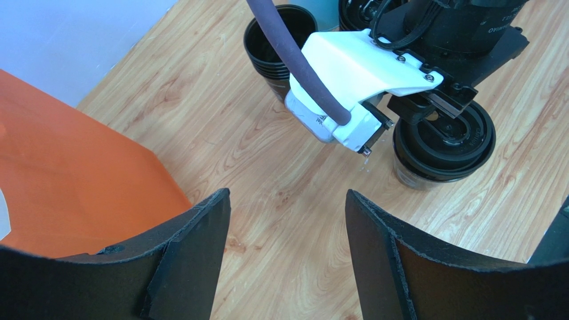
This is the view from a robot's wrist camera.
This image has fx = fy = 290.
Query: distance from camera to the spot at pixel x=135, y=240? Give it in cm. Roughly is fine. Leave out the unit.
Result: 8
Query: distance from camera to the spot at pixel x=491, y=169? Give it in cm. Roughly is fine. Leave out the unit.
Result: 36
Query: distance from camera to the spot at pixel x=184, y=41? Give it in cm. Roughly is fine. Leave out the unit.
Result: 54
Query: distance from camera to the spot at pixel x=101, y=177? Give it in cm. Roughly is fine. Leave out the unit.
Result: 25
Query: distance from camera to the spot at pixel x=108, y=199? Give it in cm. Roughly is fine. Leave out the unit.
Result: 24
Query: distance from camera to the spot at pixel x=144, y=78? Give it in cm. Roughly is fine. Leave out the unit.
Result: 52
